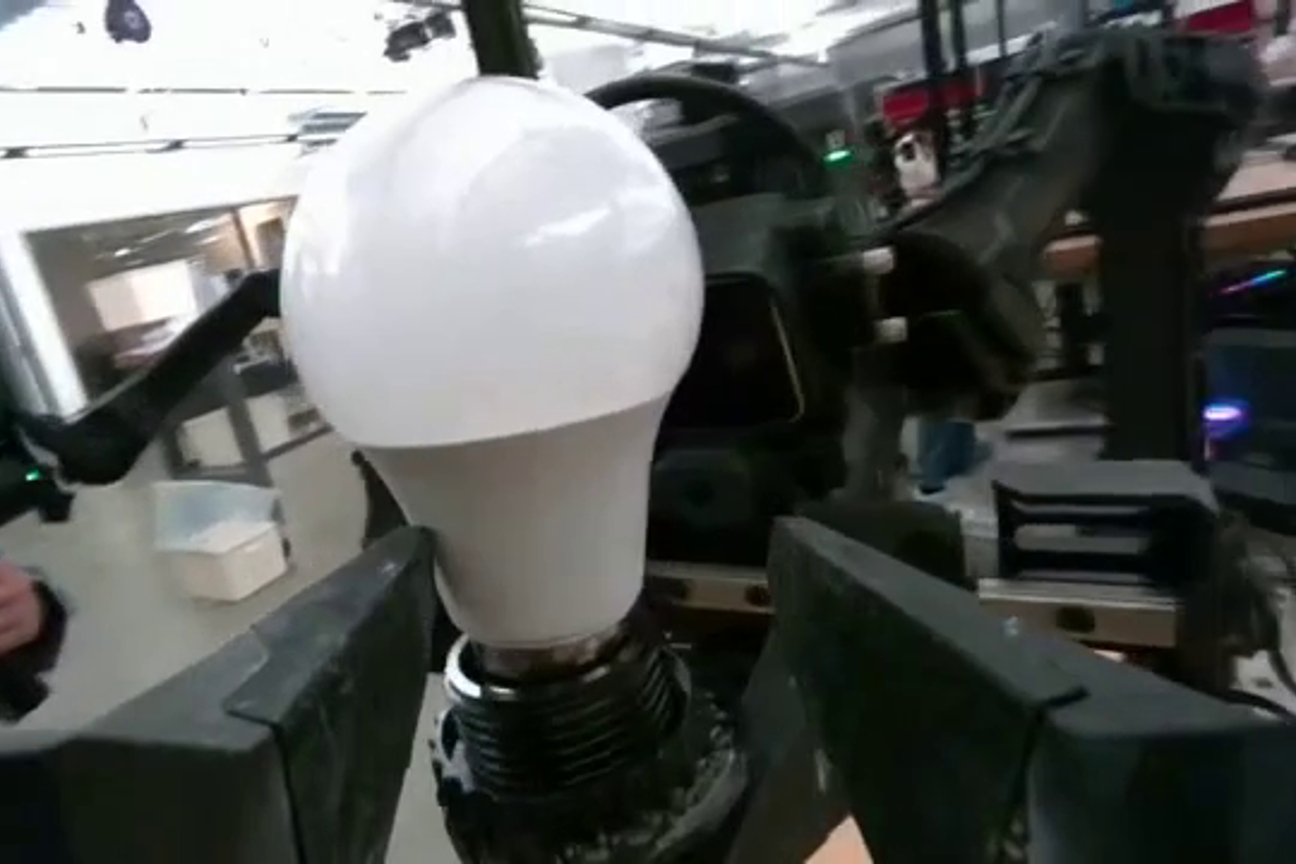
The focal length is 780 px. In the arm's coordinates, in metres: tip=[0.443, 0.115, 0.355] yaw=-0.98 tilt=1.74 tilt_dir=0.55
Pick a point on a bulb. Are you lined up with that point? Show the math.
Bulb: at (493, 272)
Where the gripper would land if lowered straight down: (616, 590)
Error right in the image ≈ -0.007 m
Error up in the image ≈ -0.014 m (as if seen from straight overhead; perspective puts the point's pixel above the landing spot)
Image right, in the arm's axes = (cos(yaw), sin(yaw)) = (cos(-0.98), sin(-0.98)) = (0.557, -0.830)
Image up, in the arm's axes = (-sin(yaw), cos(yaw)) = (0.830, 0.557)
Move = error right * image right + error up * image up = -0.007 * (0.557, -0.830) + (-0.014) * (0.830, 0.557) = (-0.016, -0.002) m
Target = tip + move = (0.443, 0.115) + (-0.016, -0.002) = (0.427, 0.113) m
Length of the move = sqrt((-0.016)^2 + (-0.002)^2) = 0.016 m
Lined up (within 0.02 m)? 0.016 < 0.02, so yes
